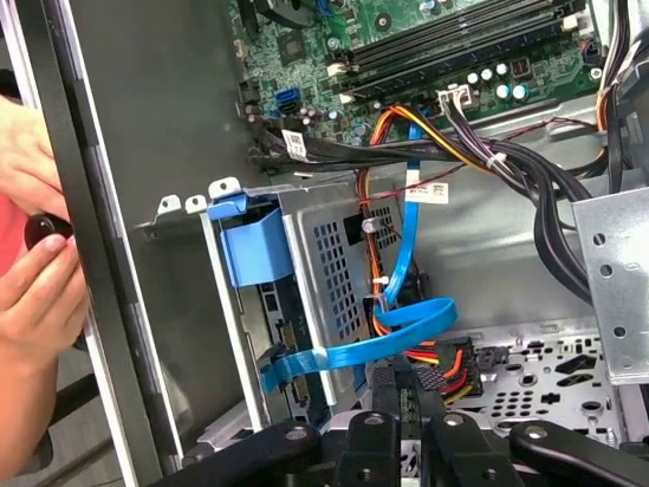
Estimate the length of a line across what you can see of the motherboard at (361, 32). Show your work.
Actual span ≈ 25.6 cm
Opposite edges: (233, 32), (595, 32)
Span in pixels = 595 - 233 = 362 px
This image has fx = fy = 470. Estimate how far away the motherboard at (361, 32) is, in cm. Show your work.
Distance = focal length · actual span / span in pixels = 470 · 25.6 / 362 = 33.2 cm
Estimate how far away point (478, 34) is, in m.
0.290
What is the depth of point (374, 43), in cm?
31.4
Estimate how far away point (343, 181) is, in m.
0.276
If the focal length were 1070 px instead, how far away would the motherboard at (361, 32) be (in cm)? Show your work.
Distance = focal length · actual span / span in pixels = 1070 · 25.6 / 362 = 75.7 cm
